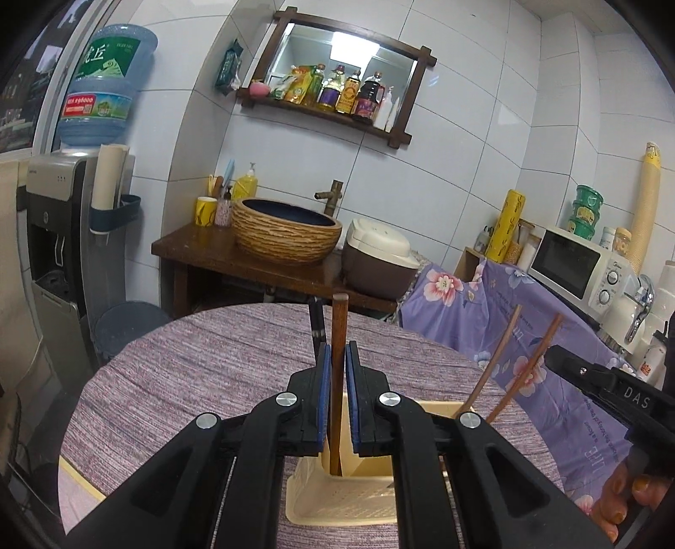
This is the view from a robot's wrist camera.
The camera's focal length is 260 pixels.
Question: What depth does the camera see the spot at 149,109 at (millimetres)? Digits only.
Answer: 501

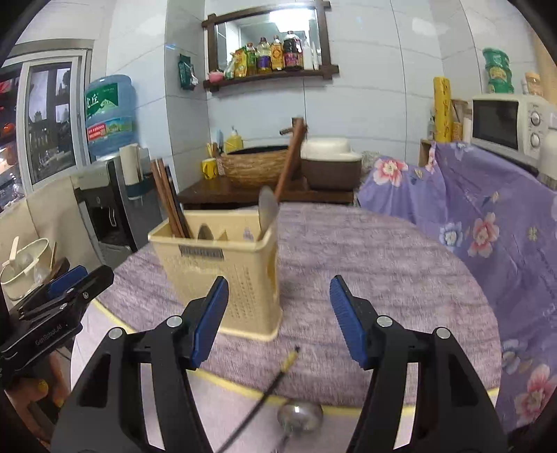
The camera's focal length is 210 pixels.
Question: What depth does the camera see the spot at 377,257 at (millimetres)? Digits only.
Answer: 385

